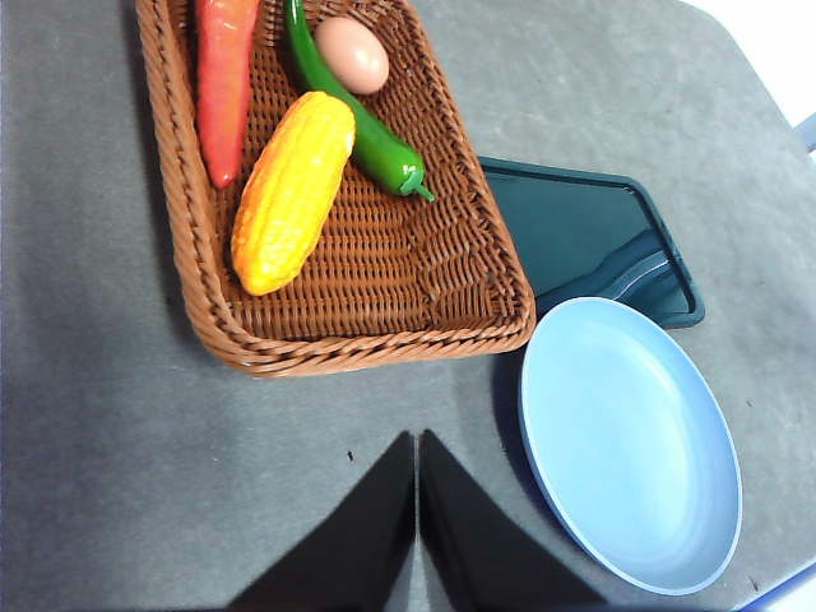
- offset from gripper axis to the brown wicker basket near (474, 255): 3 cm right, 3 cm down
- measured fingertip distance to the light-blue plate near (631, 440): 35 cm
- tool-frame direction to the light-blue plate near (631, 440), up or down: down
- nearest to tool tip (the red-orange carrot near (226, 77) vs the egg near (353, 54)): the red-orange carrot
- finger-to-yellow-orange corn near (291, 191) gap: 21 cm
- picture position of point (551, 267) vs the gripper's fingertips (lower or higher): higher
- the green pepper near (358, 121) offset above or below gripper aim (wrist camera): 5 cm up
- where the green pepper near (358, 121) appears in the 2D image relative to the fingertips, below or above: above
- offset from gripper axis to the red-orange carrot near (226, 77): 11 cm left, 8 cm up
